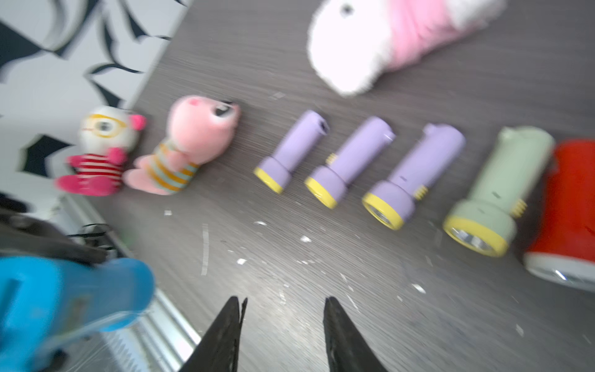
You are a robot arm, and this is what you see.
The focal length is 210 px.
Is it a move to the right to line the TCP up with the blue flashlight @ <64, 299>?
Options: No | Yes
No
